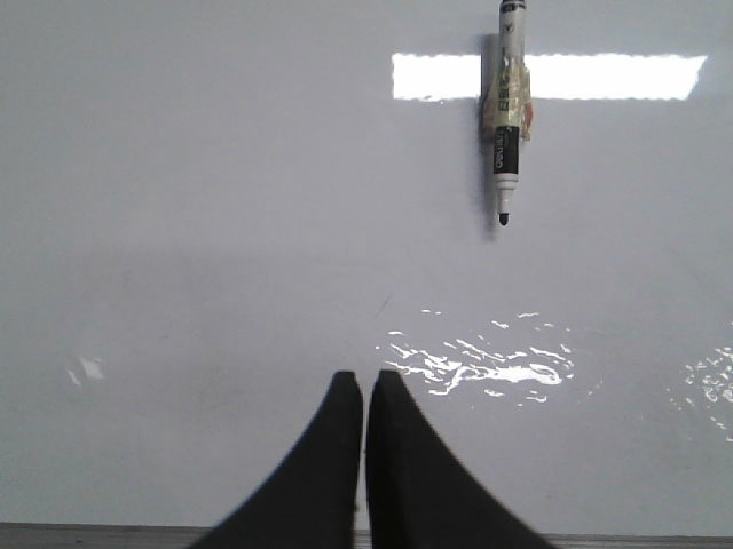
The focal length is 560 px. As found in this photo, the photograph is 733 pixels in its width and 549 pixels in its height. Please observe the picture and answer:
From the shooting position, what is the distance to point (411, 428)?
0.089 metres

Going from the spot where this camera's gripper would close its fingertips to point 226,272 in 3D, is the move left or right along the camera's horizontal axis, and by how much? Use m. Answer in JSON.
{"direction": "left", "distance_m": 0.081}

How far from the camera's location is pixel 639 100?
350mm

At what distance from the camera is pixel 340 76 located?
1.125ft

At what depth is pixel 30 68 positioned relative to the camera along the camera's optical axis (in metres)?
0.335

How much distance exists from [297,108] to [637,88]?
209 millimetres

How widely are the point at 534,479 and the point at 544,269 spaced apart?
120mm

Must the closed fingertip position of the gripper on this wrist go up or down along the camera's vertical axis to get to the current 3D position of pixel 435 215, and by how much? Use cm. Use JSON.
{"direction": "up", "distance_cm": 5.5}

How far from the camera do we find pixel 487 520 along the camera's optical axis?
6.7 cm

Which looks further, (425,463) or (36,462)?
(36,462)

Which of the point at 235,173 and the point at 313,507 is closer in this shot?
the point at 313,507

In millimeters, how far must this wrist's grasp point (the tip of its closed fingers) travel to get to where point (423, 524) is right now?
51

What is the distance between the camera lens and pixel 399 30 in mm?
348

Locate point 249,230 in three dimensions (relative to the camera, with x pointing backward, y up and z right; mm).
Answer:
(-330, 12, -69)

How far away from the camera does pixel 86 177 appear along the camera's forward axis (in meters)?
0.329

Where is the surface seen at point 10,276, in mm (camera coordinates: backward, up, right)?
(-321, -14, -200)

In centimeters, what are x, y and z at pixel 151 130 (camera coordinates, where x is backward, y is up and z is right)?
(-33.4, 7.1, -12.7)

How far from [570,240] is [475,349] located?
0.285ft

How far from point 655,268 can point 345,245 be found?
185 millimetres

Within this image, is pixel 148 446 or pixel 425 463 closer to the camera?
pixel 425 463

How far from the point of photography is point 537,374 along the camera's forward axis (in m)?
0.328

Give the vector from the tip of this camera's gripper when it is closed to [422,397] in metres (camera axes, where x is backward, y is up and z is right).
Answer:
(-0.207, -0.051, 0.032)

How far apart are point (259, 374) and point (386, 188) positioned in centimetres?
13.1

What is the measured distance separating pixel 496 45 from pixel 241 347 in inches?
9.38

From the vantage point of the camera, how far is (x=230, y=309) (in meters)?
0.324
